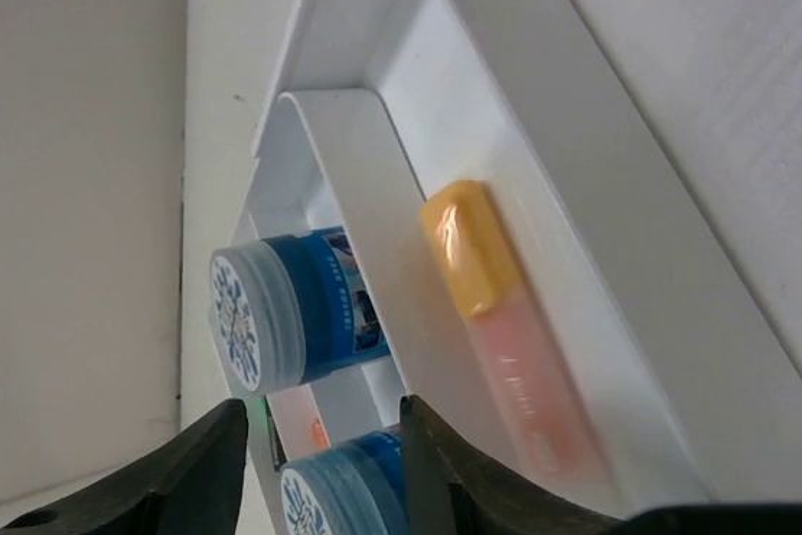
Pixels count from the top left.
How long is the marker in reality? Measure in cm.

10.3

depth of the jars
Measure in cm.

21.4

